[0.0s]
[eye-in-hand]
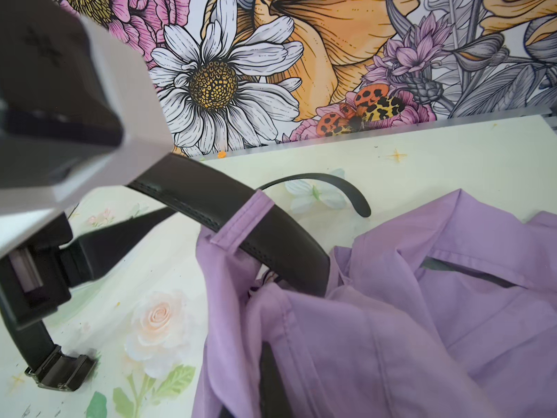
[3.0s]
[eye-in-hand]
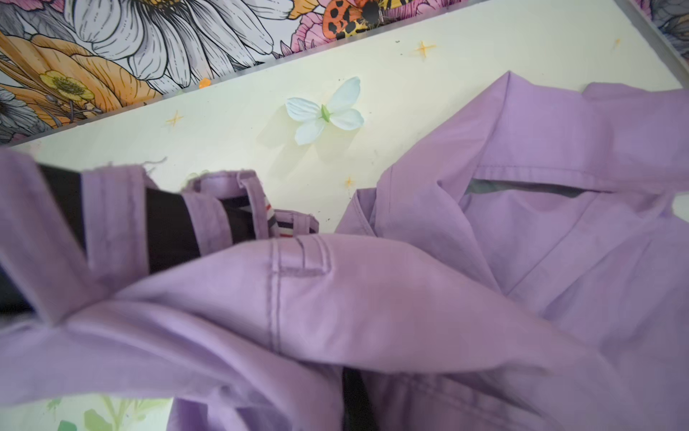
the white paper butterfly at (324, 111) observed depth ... 31.9 centimeters
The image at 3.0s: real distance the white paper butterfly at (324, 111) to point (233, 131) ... 13.7 centimeters
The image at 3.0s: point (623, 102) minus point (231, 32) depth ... -16.8 centimeters
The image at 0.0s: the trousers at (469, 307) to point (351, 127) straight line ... 34.9 centimeters
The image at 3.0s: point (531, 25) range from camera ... 29.0 centimeters
